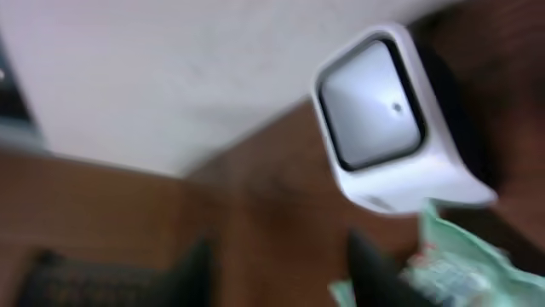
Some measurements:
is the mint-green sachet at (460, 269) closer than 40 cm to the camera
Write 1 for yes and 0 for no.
1
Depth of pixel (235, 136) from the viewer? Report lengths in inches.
Close to 21 in.
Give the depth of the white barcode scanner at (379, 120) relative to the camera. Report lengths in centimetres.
I'd say 18 cm.
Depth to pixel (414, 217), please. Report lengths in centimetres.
Roughly 22 cm.
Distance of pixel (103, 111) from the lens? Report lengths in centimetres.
Roughly 47 cm from the viewpoint.
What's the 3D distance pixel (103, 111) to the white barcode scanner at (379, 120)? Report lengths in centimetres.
Roughly 46 cm in a straight line.
